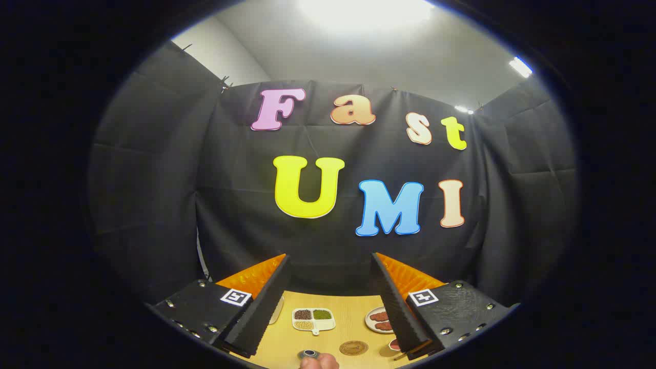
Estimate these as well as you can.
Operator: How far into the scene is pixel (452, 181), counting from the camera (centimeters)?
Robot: 77.7 centimeters.
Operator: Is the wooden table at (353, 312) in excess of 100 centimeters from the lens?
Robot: No.
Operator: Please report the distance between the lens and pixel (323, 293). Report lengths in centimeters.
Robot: 69.3 centimeters.
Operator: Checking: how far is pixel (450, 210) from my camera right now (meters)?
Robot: 0.757 meters.
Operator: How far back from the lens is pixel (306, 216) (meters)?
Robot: 0.711 meters.
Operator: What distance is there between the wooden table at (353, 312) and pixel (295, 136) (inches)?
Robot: 37.1 inches.
